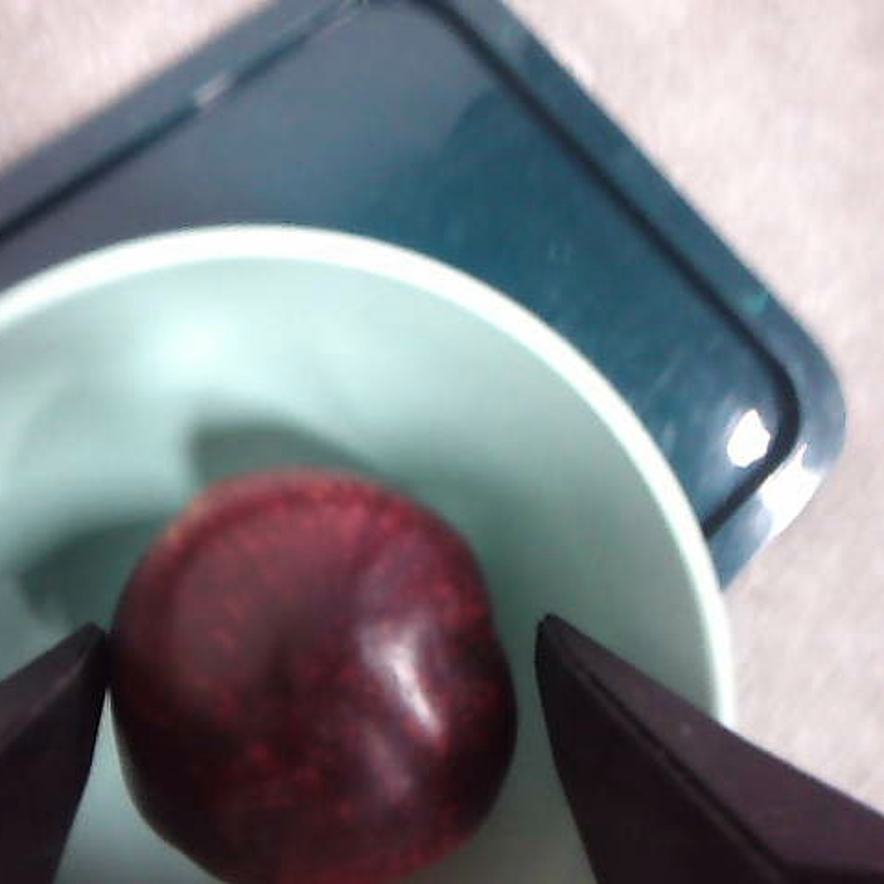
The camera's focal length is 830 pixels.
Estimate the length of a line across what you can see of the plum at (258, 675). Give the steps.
True size: about 5.0 cm
Endpoints: (111, 675), (509, 675)
Size in the image = 509 - 111 = 398 px
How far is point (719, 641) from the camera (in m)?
0.122
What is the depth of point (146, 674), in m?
0.101
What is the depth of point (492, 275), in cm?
18.9
